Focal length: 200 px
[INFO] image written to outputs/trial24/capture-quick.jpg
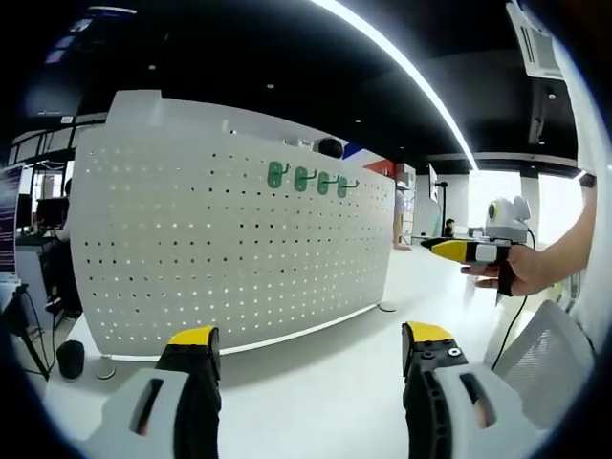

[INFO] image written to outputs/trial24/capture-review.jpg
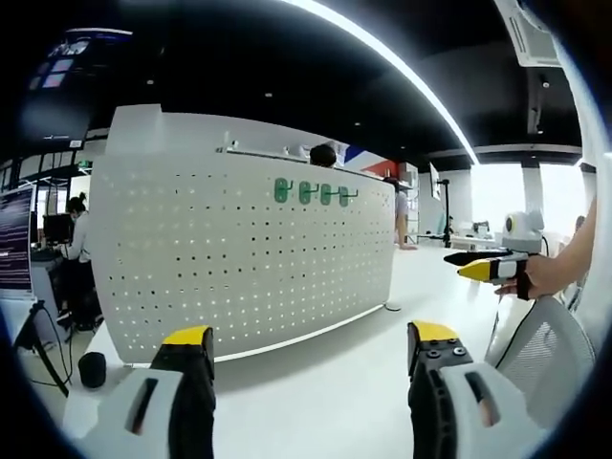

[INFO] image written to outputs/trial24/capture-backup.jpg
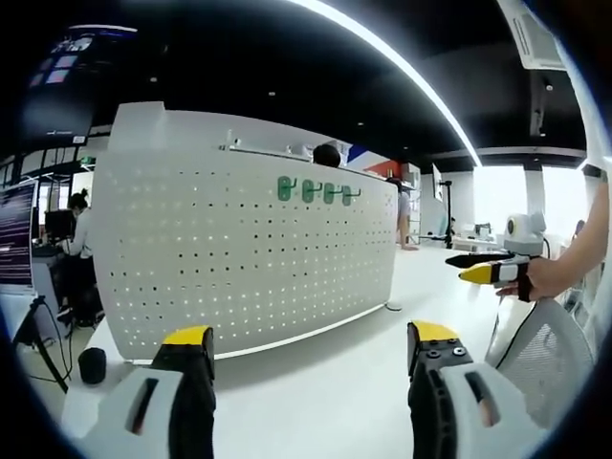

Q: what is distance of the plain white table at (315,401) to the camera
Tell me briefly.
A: Maybe 224 mm.
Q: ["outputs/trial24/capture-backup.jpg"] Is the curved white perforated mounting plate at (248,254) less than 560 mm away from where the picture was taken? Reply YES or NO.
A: YES
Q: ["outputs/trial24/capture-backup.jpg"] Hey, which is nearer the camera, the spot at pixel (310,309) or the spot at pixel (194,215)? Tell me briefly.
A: That would be the spot at pixel (194,215).
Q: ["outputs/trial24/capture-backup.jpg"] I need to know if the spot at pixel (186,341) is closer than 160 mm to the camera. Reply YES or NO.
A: YES
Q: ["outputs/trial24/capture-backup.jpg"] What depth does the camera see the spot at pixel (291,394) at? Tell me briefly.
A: I'd say 238 mm.
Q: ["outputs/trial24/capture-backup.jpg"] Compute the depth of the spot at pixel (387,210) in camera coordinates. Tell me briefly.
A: About 535 mm from the camera.
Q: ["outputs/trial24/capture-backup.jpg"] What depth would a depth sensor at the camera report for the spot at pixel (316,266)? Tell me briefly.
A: Roughly 412 mm.
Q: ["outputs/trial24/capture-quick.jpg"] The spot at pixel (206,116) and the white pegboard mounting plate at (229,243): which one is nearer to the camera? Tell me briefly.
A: It's the white pegboard mounting plate at (229,243).
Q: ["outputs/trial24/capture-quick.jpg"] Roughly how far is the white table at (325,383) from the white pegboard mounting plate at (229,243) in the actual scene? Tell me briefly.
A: It comes to 264 mm.
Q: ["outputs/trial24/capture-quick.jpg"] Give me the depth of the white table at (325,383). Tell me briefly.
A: I'd say 254 mm.
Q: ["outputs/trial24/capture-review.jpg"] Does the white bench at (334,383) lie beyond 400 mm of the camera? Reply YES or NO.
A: NO
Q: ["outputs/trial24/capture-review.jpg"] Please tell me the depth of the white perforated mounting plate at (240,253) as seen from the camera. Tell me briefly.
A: Depth: 323 mm.
